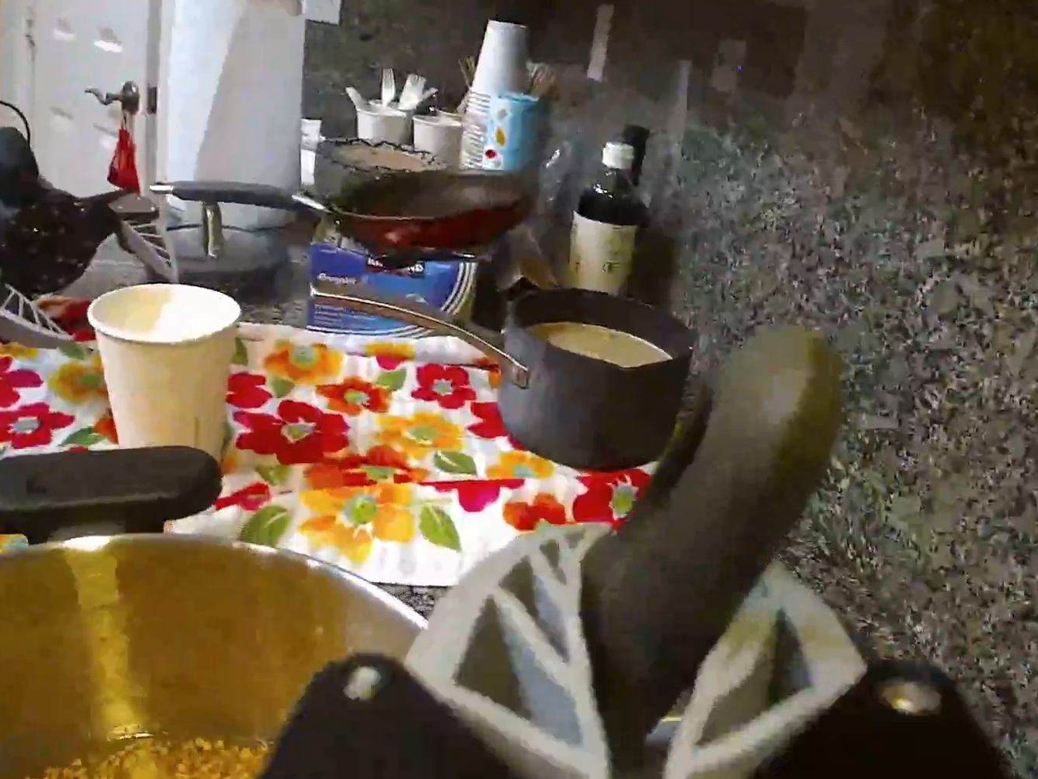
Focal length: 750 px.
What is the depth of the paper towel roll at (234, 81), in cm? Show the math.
Real span ≈ 15.6 cm
Edges: (165, 79), (301, 83)
Span in the image = √((301 − 165)² + (83 − 79)²) = 136 px
Distance = focal length × real span ÷ span in the image = 750 × 15.6 ÷ 136 = 86.0 cm
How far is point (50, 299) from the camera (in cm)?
58.9
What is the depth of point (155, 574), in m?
0.224
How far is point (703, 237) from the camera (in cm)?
77.5
